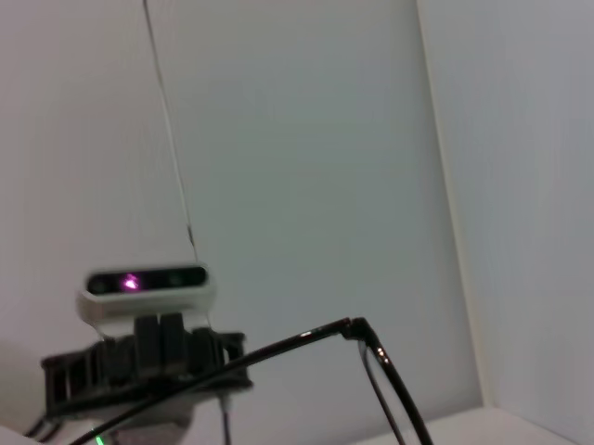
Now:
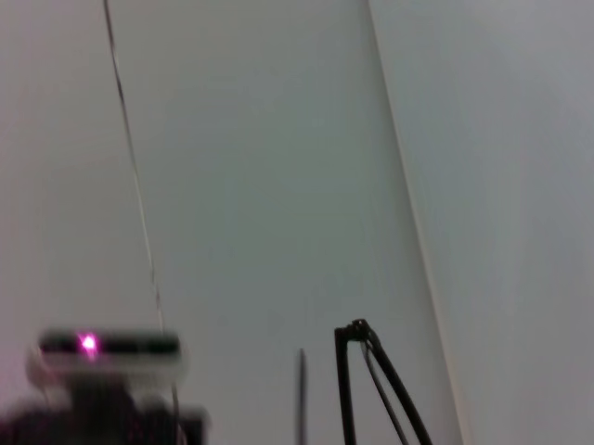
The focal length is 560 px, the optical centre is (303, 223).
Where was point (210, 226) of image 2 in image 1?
[237, 159]
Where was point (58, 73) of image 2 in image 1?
out of view
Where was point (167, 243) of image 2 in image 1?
[196, 175]
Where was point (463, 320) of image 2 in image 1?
[481, 256]
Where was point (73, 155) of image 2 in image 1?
[103, 84]
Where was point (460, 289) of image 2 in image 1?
[480, 227]
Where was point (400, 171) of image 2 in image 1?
[427, 107]
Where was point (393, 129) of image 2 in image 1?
[422, 62]
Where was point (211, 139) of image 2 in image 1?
[239, 70]
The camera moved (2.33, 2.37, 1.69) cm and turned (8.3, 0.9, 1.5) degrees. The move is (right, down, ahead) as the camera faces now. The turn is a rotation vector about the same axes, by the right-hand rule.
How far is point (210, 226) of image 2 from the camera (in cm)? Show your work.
In image 1: (237, 159)
Lens distortion: small
With the camera's turn undone = (237, 159) rotated by (-8.3, -0.9, -1.5) degrees = (228, 242)
Parallax in x = 228 - 210 = 18 px
Pixels from centre = 228 - 303 = -75 px
Depth = (focal length * move right - pixels from centre * move ahead) / parallax = (560 * 2.33 - (-75) * 1.69) / 18 = (1304.8 - (-126.75)) / 18 = 1431.55 / 18 = 79.5 cm
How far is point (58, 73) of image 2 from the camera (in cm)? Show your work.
In image 1: out of view, so can't triangulate
Depth: about 76.4 cm
